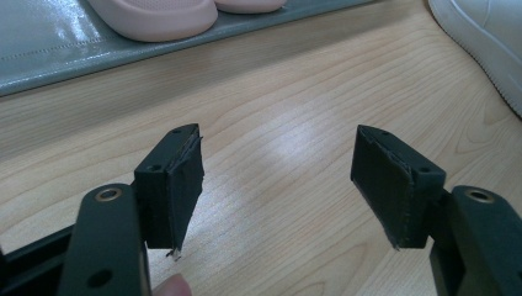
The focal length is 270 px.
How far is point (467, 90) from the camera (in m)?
0.300
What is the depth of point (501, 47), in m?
0.309
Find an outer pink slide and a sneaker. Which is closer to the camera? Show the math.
Outer pink slide: at (150, 21), depth ≈ 18.5 cm
Sneaker: at (480, 22), depth ≈ 32.4 cm
Compare the depths: 18.5 < 32.4
Closer: outer pink slide
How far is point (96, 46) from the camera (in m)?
0.195
